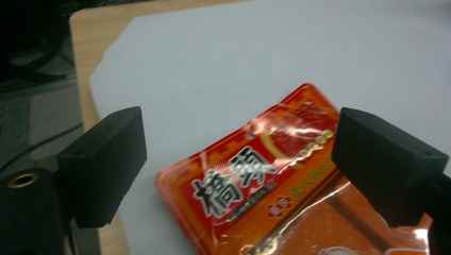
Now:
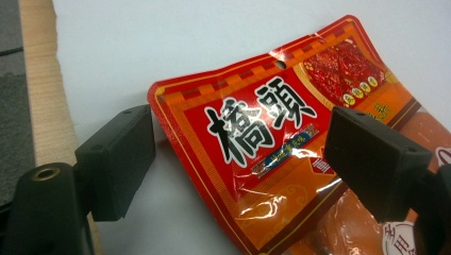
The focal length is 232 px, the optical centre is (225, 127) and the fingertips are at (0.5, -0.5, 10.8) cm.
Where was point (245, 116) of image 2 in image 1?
[221, 181]
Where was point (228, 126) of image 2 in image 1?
[209, 191]
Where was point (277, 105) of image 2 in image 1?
[245, 169]
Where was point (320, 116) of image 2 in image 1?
[279, 171]
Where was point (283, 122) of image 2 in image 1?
[249, 181]
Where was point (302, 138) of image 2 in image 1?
[263, 191]
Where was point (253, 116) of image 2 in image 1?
[226, 180]
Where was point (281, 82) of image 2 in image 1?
[249, 150]
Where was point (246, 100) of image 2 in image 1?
[222, 169]
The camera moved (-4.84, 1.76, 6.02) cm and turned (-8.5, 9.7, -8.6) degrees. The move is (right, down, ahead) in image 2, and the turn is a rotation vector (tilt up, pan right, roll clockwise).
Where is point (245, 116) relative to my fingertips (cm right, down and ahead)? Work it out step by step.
In image 1: (221, 181)
Lens distortion: small
Corrected for the turn = (221, 181) rotated by (8.5, -9.7, 8.6) degrees = (176, 142)
Disparity in x = 176 - 245 = -69 px
Pixels from centre = 176 - 225 = -49 px
Depth = (focal length · move right - pixels from centre · move ahead) / disparity = (232 · (-4.84) - (-49) · 6.02) / (-69) = (-1122.88 - (-294.98)) / (-69) = -827.9 / (-69) = 12.0 cm
Right of the camera = (x - centre x) · depth / focal length = (245 - 225) · 12.0 / 232 = 1.0 cm
Down from the camera = (y - centre y) · depth / focal length = (116 - 127) · 12.0 / 232 = -0.6 cm
Offset = (right, down, depth) - fingertips = (1.0, -0.6, 12.0) - (0.5, -0.5, 10.8) = (0.5, -0.1, 1.2) cm
Is that point where the fingertips would close? maybe
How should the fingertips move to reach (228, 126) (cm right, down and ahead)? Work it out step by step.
In image 1: (209, 191)
Lens distortion: small
Corrected for the turn = (209, 191) rotated by (8.5, -9.7, 8.6) degrees = (163, 150)
Disparity in x = 163 - 228 = -65 px
Pixels from centre = 163 - 225 = -62 px
Depth = (focal length · move right - pixels from centre · move ahead) / disparity = (232 · (-4.84) - (-62) · 6.02) / (-65) = (-1122.88 - (-373.24)) / (-65) = -749.64 / (-65) = 11.5 cm
Right of the camera = (x - centre x) · depth / focal length = (228 - 225) · 11.5 / 232 = 0.1 cm
Down from the camera = (y - centre y) · depth / focal length = (126 - 127) · 11.5 / 232 = 0.0 cm
Offset = (right, down, depth) - fingertips = (0.1, 0.0, 11.5) - (0.5, -0.5, 10.8) = (-0.4, 0.5, 0.7) cm
Is that point where the fingertips would close? maybe
